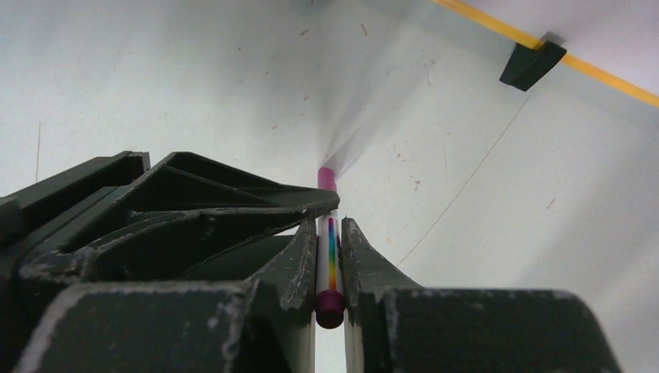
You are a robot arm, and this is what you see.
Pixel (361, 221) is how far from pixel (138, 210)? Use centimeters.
16.4

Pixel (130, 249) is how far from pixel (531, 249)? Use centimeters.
27.6

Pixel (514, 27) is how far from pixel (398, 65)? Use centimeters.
6.9

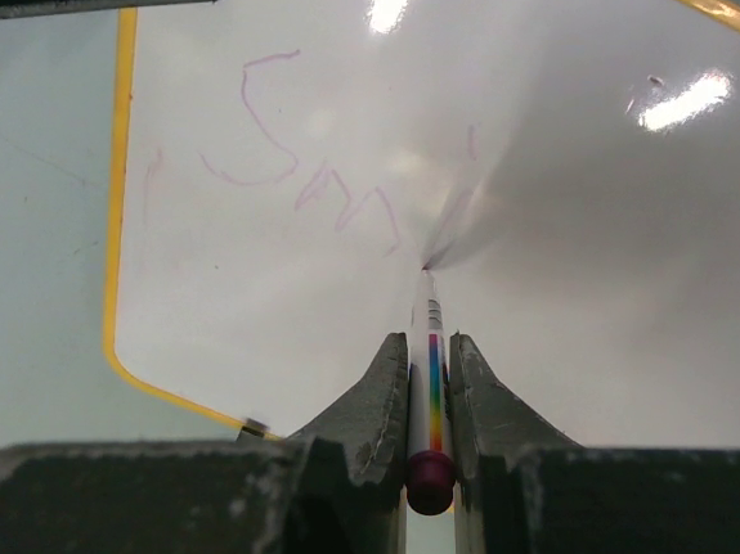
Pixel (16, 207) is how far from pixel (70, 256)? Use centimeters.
4.4

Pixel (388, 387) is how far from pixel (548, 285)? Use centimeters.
14.2

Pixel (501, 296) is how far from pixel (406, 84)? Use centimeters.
9.9

